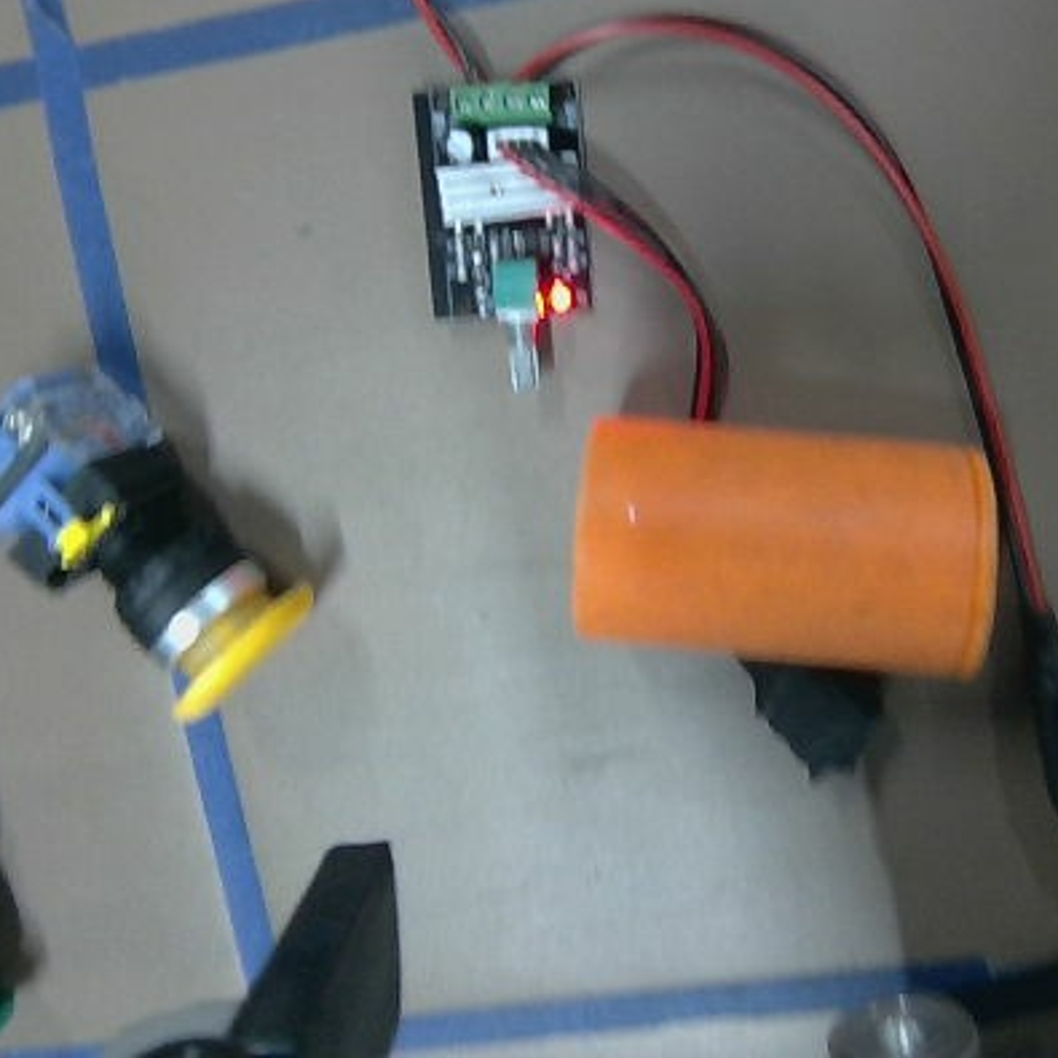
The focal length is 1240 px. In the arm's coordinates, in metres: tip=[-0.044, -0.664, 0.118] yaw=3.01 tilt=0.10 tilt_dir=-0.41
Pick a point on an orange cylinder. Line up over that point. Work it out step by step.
Orange cylinder: pixel (748, 542)
Spot straight below the gripper: (779, 667)
Gap right in the picture: about -0.005 m
Gap up in the picture: about 0.027 m
Picture right, in the arm's axes = (cos(yaw), sin(yaw)) = (cos(3.01), sin(3.01)) = (-0.991, 0.131)
Picture up, in the arm's axes = (-sin(yaw), cos(yaw)) = (-0.131, -0.991)
Move = gap right * picture right + gap up * picture up = -0.005 * (-0.991, 0.131) + 0.027 * (-0.131, -0.991) = (0.001, -0.027) m
New position = tip + move = (-0.044, -0.664) + (0.001, -0.027) = (-0.043, -0.691) m
Distance to move = sqrt(0.001^2 + (-0.027)^2) = 0.027 m
Lined up already (within 0.02 m)? 0.027 >= 0.02, so no
